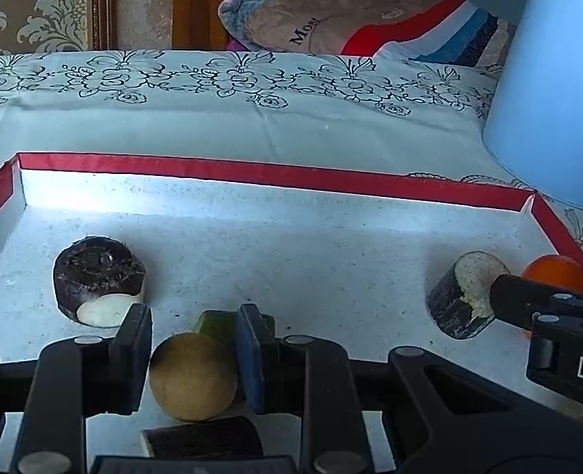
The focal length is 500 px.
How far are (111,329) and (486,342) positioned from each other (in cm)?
18.1

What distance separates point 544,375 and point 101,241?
0.188m

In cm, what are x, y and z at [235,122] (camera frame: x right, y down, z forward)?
(-4.2, -8.9, 38.4)

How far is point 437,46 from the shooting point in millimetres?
1304

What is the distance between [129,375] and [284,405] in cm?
3.4

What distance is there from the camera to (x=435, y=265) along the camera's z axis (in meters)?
0.278

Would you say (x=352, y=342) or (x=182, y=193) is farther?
(x=182, y=193)

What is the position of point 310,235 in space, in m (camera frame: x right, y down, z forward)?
(0.011, -0.001, 0.282)

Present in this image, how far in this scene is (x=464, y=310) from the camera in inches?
8.79

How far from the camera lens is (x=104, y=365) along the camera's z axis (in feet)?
0.325

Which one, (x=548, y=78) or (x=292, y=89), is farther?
(x=292, y=89)

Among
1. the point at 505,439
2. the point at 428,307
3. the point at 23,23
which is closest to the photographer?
the point at 505,439

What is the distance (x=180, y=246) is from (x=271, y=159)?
11.9cm

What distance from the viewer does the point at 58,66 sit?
44.3 cm

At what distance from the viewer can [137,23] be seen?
104.0 centimetres

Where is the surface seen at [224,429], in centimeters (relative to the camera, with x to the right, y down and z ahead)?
(-1.8, 5.7, 14.1)

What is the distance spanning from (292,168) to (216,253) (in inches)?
2.48

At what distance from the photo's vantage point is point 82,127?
0.343 meters

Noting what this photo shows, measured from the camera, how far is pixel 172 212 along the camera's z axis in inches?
10.84

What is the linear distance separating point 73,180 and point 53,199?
0.018 metres

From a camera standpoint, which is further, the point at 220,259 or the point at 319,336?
the point at 220,259

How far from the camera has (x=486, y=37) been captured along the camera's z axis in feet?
5.686

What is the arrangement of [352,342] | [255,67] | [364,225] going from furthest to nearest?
[255,67] → [364,225] → [352,342]
